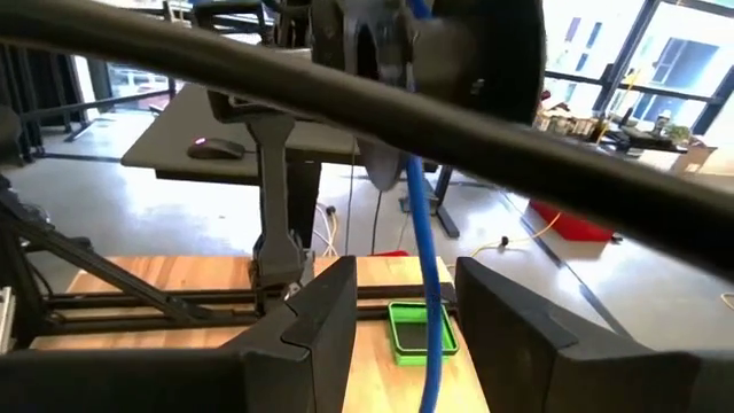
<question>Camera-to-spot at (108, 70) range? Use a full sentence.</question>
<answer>The distance between the lens and the spot at (108, 70) is 9.0 feet.</answer>
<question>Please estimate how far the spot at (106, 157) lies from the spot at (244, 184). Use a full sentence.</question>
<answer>The spot at (106, 157) and the spot at (244, 184) are 7.8 feet apart.</answer>
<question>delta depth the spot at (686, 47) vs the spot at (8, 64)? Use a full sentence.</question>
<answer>Taking the spot at (8, 64) as the reference, the spot at (686, 47) is farther away by 6.0 feet.</answer>
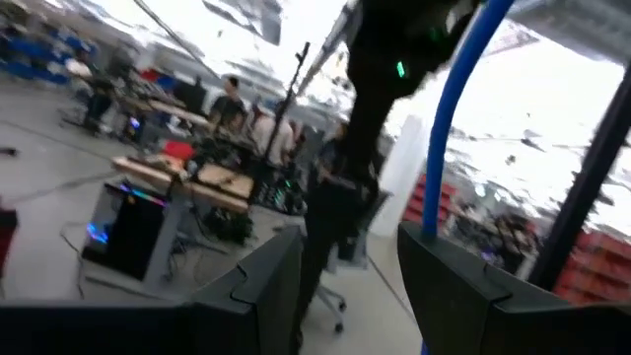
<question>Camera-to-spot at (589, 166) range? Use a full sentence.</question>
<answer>The distance between the lens and the spot at (589, 166) is 1.6 feet.</answer>
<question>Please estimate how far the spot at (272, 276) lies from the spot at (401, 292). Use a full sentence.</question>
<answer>The spot at (272, 276) and the spot at (401, 292) are 12.9 feet apart.</answer>
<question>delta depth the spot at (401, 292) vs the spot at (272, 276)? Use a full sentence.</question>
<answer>Taking the spot at (272, 276) as the reference, the spot at (401, 292) is farther away by 11.8 feet.</answer>
